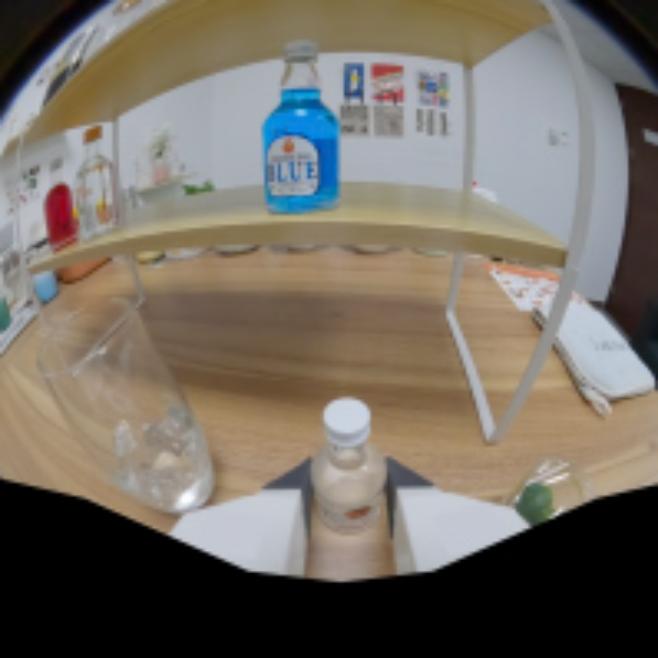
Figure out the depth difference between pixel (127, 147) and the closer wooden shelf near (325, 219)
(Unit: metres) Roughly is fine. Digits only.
0.77

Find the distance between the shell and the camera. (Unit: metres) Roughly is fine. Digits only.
not in view

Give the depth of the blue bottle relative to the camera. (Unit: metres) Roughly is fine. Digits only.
0.11

